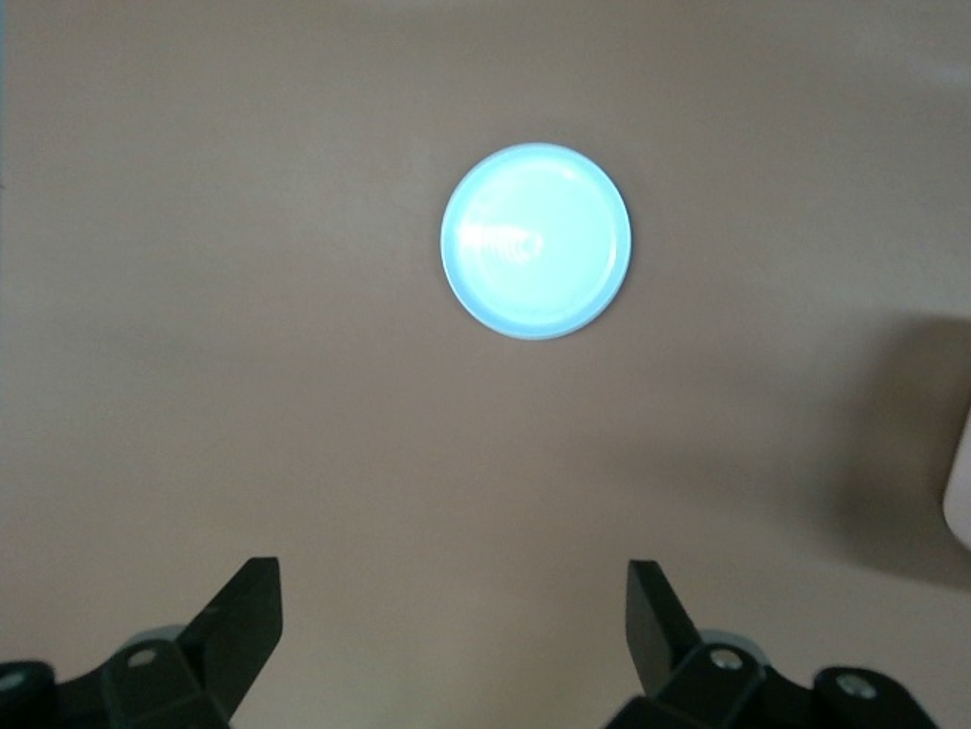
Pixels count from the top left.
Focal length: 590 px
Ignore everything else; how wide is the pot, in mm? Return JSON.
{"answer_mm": null}
Can you see the blue plate? Return JSON.
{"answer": true}
